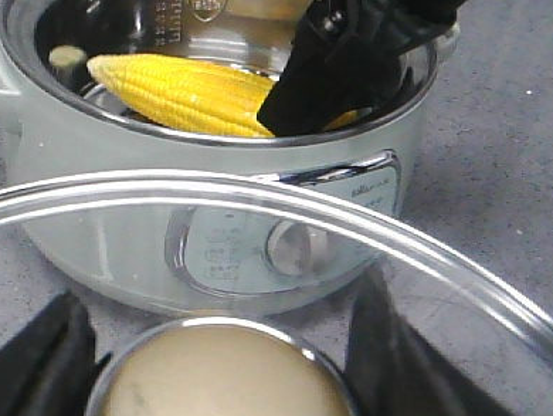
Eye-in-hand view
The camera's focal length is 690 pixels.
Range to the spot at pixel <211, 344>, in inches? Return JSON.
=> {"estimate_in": 4.0}
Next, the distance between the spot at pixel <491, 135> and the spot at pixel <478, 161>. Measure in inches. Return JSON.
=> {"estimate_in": 1.7}
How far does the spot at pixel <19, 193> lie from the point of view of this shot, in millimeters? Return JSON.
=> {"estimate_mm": 175}
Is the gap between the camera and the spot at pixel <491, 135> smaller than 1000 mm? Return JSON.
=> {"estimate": true}
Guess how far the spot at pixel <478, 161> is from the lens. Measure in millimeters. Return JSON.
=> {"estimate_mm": 547}
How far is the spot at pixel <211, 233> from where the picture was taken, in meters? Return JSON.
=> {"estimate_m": 0.255}
